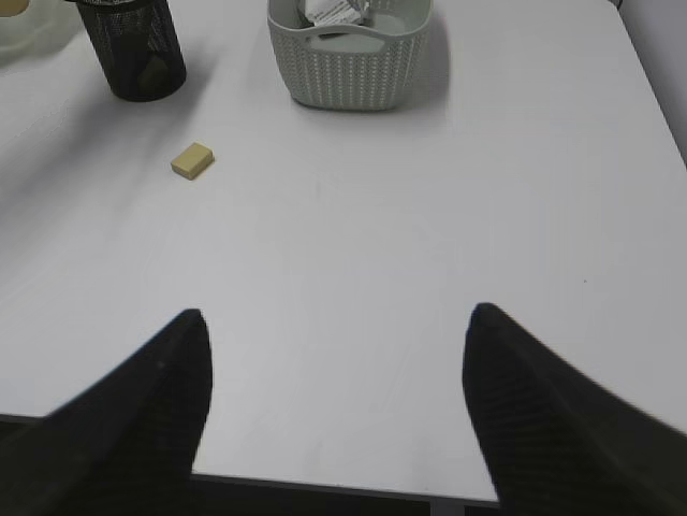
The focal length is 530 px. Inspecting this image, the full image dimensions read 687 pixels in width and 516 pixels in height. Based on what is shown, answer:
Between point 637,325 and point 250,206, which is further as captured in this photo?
point 250,206

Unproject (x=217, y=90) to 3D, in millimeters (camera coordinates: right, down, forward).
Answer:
(-131, -151, 540)

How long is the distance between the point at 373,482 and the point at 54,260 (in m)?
0.292

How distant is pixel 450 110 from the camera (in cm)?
51.8

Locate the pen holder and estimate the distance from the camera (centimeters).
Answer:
(134, 54), 49.7 centimeters

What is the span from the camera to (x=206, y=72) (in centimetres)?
55.7

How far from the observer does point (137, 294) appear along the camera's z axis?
1.295 feet

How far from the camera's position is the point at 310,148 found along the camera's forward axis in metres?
0.488

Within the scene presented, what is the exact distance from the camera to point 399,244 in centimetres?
42.0

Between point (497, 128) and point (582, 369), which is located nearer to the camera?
point (582, 369)

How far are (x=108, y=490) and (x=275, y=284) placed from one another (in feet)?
1.079

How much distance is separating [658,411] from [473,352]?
29.7 centimetres

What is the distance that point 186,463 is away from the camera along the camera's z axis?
0.104 metres

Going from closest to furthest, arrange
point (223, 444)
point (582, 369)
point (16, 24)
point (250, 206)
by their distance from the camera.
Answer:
point (223, 444)
point (582, 369)
point (250, 206)
point (16, 24)

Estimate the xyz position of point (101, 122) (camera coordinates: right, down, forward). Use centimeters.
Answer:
(-23.6, -11.2, 51.2)

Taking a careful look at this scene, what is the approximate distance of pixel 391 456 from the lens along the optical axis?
32.4cm

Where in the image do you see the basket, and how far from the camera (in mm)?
[349, 59], 462 mm

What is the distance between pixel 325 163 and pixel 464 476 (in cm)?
27.7

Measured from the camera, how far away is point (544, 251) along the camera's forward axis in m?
0.415
